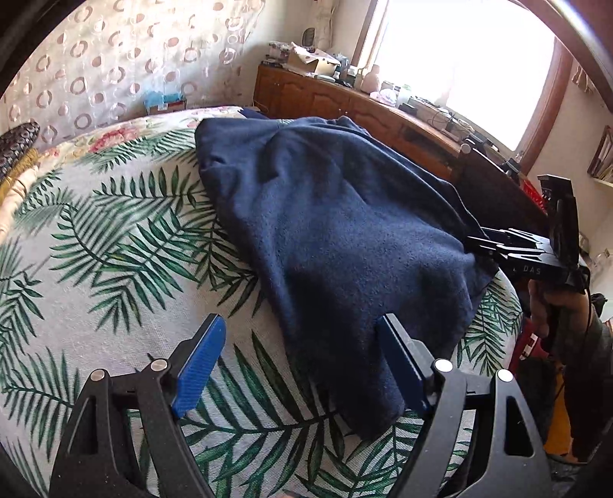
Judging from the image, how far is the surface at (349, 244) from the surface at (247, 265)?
Roughly 6.9 centimetres.

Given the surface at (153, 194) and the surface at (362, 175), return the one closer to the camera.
The surface at (153, 194).

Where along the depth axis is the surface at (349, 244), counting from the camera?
Roughly 15.4 centimetres.

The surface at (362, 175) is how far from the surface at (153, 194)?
Roughly 19.9 centimetres.

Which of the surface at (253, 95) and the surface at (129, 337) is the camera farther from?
The surface at (253, 95).

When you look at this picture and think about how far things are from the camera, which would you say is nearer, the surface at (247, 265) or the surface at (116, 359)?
The surface at (116, 359).

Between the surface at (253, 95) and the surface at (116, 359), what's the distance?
Roughly 227.4 centimetres.

